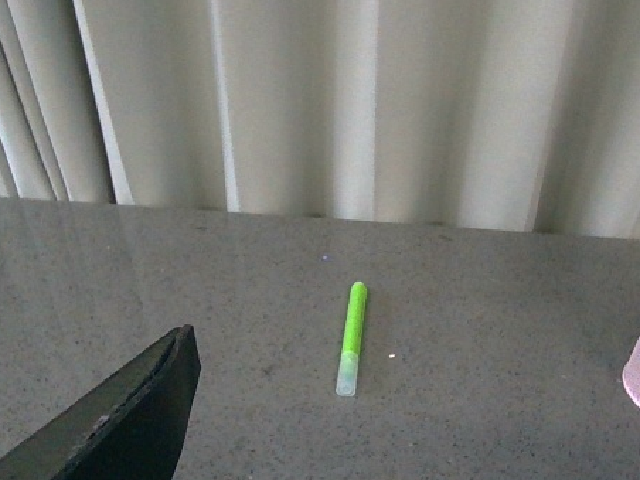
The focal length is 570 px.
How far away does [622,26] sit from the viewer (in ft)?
1.815

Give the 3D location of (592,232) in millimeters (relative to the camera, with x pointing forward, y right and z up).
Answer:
(664, 334, 9)

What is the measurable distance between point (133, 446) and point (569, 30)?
0.563 meters

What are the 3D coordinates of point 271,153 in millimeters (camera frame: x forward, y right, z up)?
(659, -55, 100)

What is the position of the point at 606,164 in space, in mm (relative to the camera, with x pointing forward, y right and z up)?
(618, 328, 86)

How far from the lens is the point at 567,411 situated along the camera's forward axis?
0.427 metres

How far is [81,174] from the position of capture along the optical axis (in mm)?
690

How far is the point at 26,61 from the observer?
608mm

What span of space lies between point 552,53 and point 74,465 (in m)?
0.572

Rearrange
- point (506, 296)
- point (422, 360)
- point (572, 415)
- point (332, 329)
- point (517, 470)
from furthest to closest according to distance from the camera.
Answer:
point (506, 296) → point (332, 329) → point (422, 360) → point (572, 415) → point (517, 470)

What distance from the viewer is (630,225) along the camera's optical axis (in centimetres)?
63.8

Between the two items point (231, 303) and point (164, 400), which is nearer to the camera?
point (164, 400)

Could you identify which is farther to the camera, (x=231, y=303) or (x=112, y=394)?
(x=231, y=303)

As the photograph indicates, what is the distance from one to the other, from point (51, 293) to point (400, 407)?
0.351 meters

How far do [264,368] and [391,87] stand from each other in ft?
1.013

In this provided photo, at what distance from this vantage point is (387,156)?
24.55 inches

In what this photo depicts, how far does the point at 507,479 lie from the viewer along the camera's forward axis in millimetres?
378

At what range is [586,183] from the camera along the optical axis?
2.124 ft

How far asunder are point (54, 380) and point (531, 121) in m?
0.505

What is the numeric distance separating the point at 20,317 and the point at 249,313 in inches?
8.05

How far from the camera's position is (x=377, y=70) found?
0.563 meters

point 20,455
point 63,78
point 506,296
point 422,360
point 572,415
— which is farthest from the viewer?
point 63,78

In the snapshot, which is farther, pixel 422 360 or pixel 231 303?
pixel 231 303
